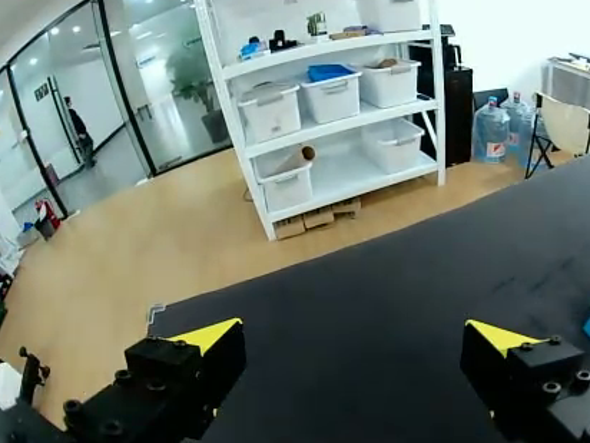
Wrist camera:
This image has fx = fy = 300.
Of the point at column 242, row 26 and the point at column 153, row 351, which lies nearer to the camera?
point at column 153, row 351
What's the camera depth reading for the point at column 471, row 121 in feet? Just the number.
5.5
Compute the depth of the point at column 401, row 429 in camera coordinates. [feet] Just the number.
0.8
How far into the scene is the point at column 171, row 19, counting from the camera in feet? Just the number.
7.2
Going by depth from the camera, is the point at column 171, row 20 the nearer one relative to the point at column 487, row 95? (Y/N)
N
